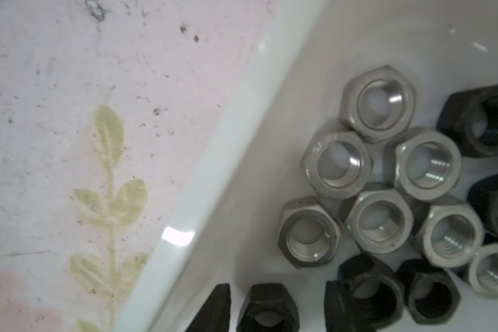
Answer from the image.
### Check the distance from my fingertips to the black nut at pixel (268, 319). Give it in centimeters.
1.7 cm.

